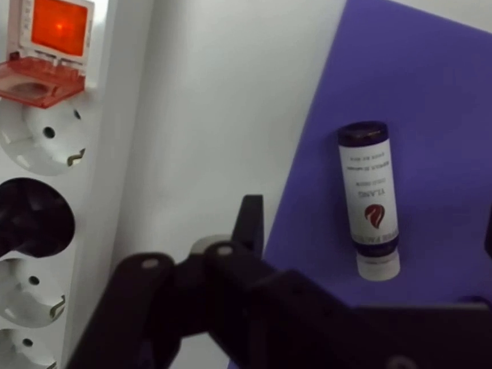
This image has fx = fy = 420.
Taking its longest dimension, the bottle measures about 8 centimetres.
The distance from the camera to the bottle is 20 centimetres.
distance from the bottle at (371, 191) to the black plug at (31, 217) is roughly 15 centimetres
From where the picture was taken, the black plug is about 18 centimetres away.
